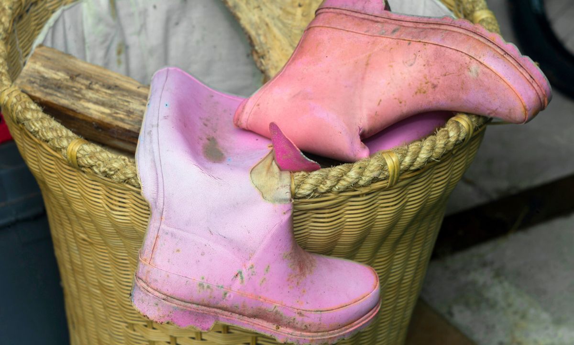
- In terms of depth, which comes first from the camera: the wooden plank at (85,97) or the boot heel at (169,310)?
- Of the wooden plank at (85,97) and the boot heel at (169,310), nearest the camera position is the boot heel.
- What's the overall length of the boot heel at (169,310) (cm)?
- Judging from the image, the boot heel at (169,310) is about 6.4 cm long.
